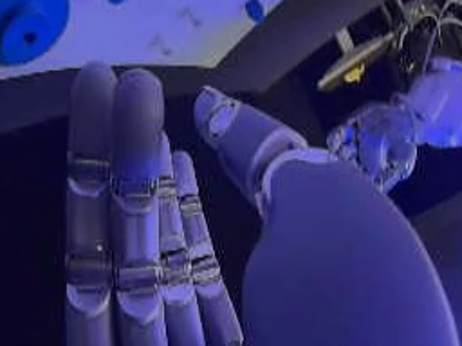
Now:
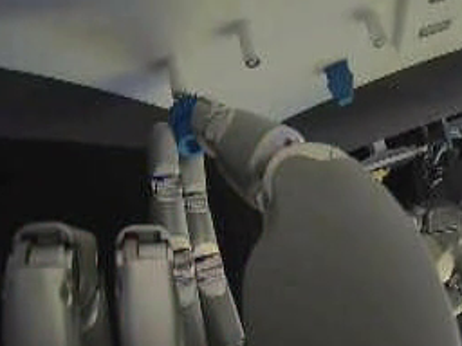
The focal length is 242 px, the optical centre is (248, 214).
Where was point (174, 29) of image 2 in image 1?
[158, 24]
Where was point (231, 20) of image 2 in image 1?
[183, 9]
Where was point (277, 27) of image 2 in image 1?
[206, 2]
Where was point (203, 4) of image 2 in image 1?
[168, 9]
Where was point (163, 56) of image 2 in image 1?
[154, 38]
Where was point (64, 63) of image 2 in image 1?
[108, 57]
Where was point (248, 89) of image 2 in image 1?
[202, 37]
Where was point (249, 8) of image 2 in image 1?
[190, 0]
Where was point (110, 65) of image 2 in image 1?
[130, 51]
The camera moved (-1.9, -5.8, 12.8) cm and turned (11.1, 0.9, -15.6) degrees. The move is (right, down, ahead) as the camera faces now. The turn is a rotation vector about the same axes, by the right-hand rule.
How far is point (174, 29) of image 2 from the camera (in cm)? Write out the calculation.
Same point in image 1: (158, 24)
Lens distortion: too large to triangulate
Depth by eye ~ 9.8 cm
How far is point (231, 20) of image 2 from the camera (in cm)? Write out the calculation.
Same point in image 1: (183, 9)
Lens distortion: too large to triangulate
Depth by eye ~ 10.4 cm
